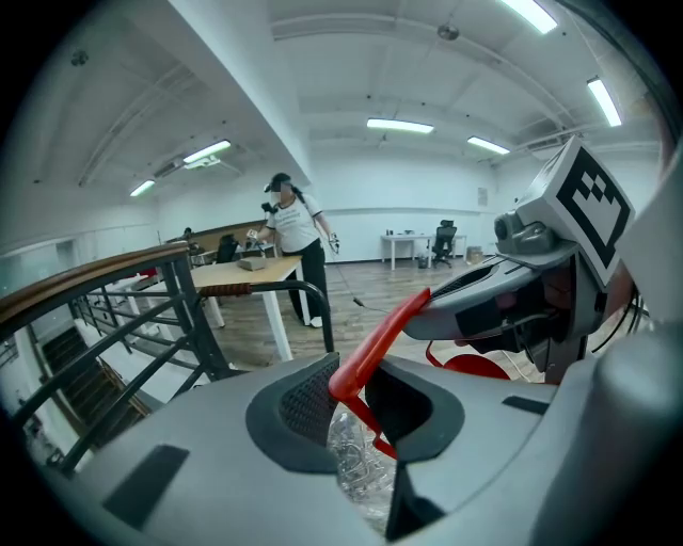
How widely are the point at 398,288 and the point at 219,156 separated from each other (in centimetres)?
507.0

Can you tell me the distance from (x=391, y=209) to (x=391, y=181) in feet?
2.341

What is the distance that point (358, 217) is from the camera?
4.021m

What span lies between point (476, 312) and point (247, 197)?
16.586ft

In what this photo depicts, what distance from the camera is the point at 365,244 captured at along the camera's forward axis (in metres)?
4.234

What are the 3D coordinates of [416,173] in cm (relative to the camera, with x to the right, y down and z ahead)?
(181.1, -261.2, 361.8)

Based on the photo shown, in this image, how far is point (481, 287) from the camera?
3.72 inches

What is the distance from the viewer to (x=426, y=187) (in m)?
3.719

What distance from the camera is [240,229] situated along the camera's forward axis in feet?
13.238

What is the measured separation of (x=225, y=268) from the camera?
4.019 ft

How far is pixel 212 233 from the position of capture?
4.000 m

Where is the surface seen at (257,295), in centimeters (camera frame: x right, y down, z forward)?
(-153.1, 38.4, 256.9)

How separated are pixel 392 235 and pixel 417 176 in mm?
1718

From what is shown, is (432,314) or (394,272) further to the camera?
(394,272)

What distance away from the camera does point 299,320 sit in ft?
5.878

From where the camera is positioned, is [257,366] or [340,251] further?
[340,251]

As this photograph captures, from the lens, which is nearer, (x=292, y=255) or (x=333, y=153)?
(x=292, y=255)

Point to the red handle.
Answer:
(372, 346)
